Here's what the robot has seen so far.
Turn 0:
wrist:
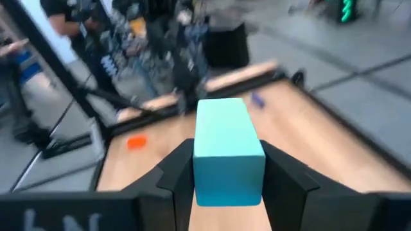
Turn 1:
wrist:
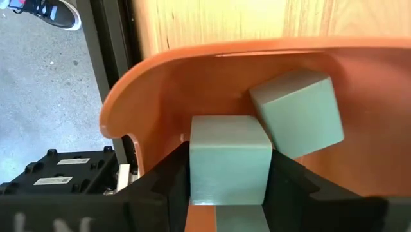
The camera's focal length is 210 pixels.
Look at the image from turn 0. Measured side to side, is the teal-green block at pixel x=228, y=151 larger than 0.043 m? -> no
